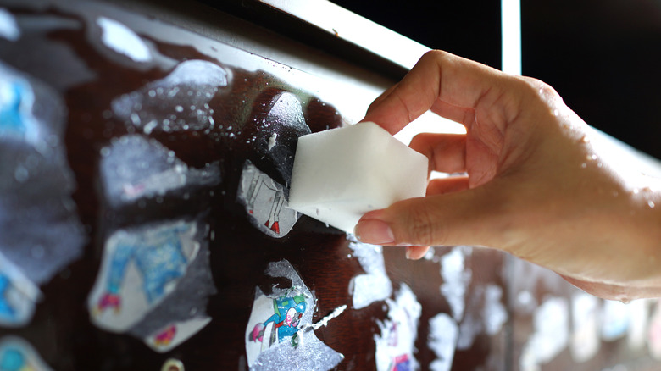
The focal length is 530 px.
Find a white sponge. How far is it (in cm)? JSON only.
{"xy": [353, 174], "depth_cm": 21.0}
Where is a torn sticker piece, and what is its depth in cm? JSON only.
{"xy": [153, 283], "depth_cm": 19.3}
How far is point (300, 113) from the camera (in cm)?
24.8
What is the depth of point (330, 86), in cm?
26.8
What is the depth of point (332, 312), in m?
0.259
